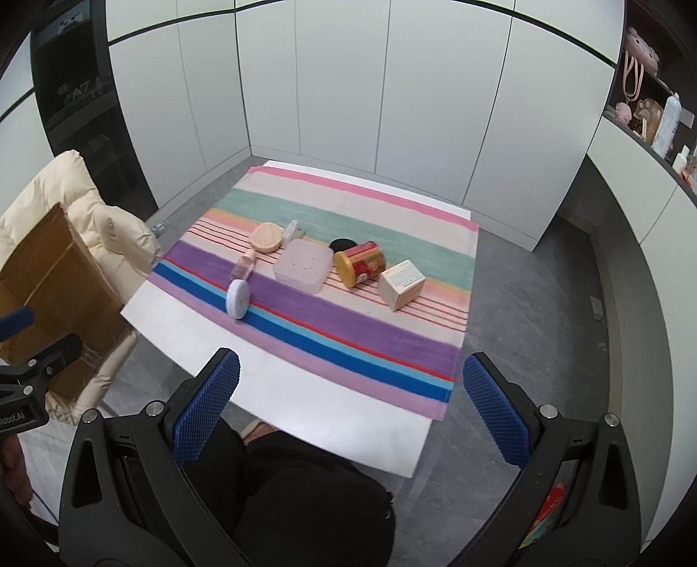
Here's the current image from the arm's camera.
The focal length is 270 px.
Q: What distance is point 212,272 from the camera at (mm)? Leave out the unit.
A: 431
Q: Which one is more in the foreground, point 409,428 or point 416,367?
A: point 409,428
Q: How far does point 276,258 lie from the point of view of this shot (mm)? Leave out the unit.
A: 455
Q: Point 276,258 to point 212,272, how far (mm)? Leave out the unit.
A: 120
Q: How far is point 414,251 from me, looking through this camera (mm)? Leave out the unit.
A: 478
